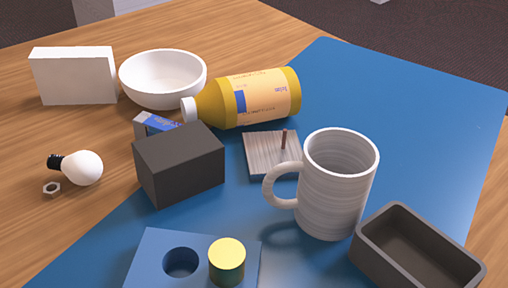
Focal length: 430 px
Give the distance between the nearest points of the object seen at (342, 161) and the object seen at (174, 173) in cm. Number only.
6.1
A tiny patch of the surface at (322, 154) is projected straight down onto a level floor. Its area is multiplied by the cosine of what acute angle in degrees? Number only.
90
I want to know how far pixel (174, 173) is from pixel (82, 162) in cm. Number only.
9.9
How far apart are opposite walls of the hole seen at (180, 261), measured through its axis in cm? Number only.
3.2
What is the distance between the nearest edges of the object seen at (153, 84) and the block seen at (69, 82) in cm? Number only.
0.8
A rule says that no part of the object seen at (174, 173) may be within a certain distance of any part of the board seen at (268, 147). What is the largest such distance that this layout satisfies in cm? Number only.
2.8
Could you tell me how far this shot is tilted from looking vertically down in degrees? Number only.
50
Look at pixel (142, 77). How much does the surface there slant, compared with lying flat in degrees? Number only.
50
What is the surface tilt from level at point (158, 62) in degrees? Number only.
73
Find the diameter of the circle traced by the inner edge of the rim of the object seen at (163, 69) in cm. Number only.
10.5
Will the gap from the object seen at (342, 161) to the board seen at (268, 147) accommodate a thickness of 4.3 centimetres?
no
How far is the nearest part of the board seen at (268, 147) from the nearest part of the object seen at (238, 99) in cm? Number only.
1.0
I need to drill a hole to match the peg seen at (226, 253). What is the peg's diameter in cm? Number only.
3.0
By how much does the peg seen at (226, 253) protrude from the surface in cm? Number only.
2.8
